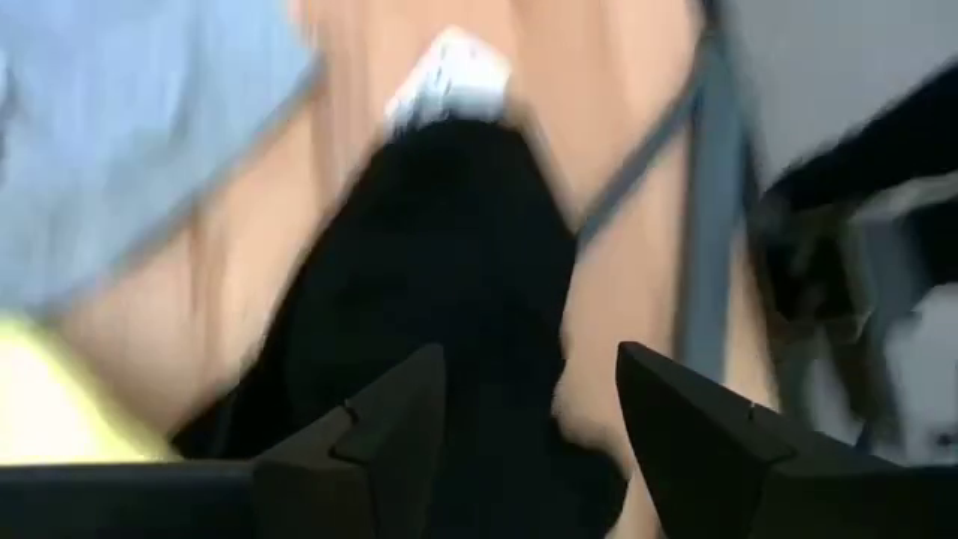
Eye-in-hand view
Query: How far in front of the end effector tip, along its axis, is the grey-blue cloth seen at (147,83), in centimetres? Just the number.
Result: 9.6
Query: The gripper needs to line up with the yellow cloth seen at (65,424); what side-to-side move does that take, in centimetres?
Result: left by 13.1
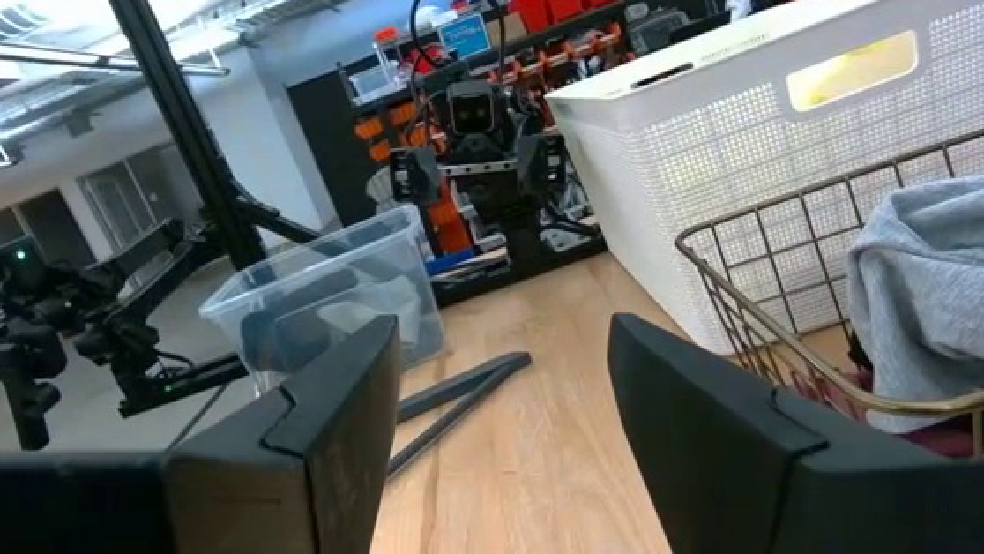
Query: How far in front of the end effector tip, along its axis, is the grey-blue cloth seen at (928,256), in centimetres? Just the number.
Result: 12.7
Query: The gripper needs to line up with the grey-blue cloth seen at (928,256); what side-to-side move does that take, in centimetres?
Result: right by 19.5
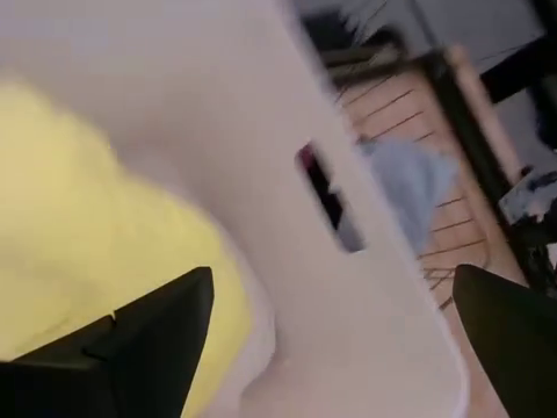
Query: How far in front of the end effector tip, along its axis, is the grey-blue cloth seen at (413,172), in centimetres? Just the number.
Result: 28.9
Query: The gripper needs to line up with the grey-blue cloth seen at (413,172); what side-to-side move does that take, in centimetres?
Result: right by 11.2
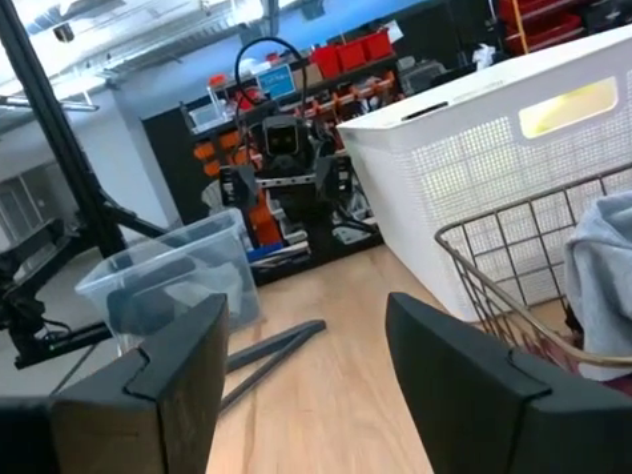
Query: How far in front of the end effector tip, along its axis, is the grey-blue cloth seen at (627,245), in centimetres? Just the number.
Result: 12.8
Query: The gripper needs to line up with the grey-blue cloth seen at (627,245); what side-to-side move does that take, in centimetres?
Result: right by 19.5
